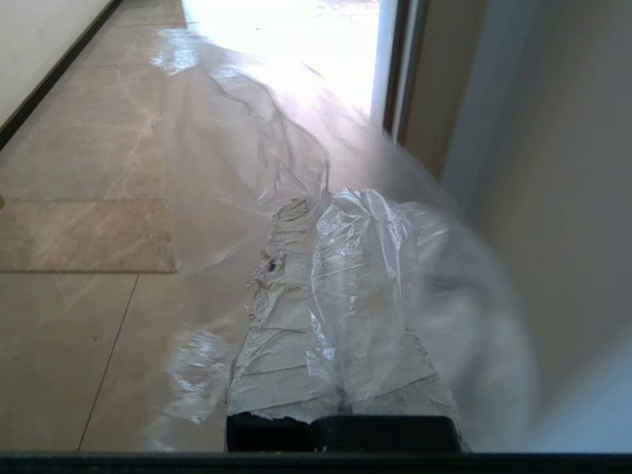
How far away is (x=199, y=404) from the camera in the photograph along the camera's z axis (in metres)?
0.753

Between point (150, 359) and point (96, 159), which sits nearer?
point (150, 359)

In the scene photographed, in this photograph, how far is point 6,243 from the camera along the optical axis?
1024 millimetres

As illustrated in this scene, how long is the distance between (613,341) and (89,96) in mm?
1690

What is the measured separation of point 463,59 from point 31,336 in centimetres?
95.1

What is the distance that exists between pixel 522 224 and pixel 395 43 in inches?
12.65

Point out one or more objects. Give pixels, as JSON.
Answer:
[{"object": "trash bag", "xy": [253, 145]}]

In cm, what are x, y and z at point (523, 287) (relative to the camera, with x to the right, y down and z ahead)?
(27.9, 6.8, 60.3)

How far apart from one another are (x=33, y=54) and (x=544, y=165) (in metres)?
1.722

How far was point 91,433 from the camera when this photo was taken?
0.718 metres

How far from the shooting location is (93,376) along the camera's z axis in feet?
2.595

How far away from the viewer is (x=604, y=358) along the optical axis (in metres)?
0.445

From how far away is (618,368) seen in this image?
42.6 centimetres

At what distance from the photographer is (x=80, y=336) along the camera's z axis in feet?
2.786

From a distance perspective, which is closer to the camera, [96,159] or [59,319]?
[59,319]

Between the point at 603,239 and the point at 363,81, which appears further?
the point at 363,81

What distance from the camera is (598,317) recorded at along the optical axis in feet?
1.485

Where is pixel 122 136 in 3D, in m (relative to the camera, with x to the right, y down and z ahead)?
(-0.633, -0.327, 1.344)
